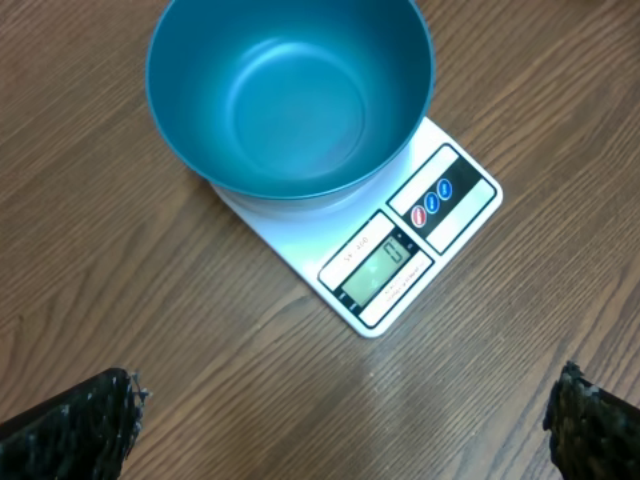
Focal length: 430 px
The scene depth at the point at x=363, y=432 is 29.6 centimetres.
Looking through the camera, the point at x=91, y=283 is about 33.2 centimetres away.
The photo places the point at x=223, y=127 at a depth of 30.5 centimetres.
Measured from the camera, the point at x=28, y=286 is 33.4 centimetres away.
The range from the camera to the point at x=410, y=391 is 30.0 centimetres.
